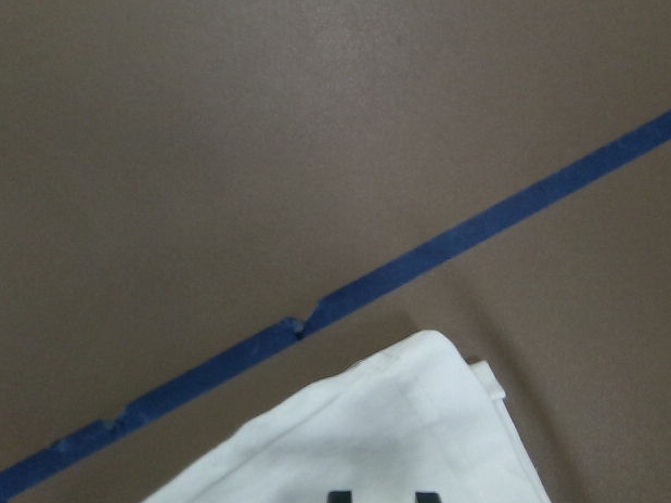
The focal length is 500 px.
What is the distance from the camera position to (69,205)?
18.6cm

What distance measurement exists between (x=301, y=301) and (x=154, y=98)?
0.311 feet

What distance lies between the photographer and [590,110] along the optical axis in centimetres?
18.7

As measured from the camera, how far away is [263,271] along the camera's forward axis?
183mm

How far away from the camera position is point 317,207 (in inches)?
7.28

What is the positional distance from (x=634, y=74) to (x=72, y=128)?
0.700 ft

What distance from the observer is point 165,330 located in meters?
0.181

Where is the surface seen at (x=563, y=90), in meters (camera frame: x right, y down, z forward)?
(0.086, -0.061, 0.188)

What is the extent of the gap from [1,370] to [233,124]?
0.122 meters

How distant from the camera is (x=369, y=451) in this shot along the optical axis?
158 mm

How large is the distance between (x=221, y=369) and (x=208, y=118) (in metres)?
0.093

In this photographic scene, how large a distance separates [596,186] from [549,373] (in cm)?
7.1

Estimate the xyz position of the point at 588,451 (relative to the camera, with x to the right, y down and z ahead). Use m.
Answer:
(0.089, 0.070, 0.175)

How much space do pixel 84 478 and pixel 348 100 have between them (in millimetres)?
166

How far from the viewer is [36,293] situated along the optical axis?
18.3cm

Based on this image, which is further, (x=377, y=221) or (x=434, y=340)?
(x=377, y=221)

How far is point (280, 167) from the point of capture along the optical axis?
0.187 metres

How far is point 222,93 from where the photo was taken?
0.621ft

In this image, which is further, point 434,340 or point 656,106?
point 656,106

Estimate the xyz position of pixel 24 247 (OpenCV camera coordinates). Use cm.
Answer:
(-11.4, -0.1, 18.4)
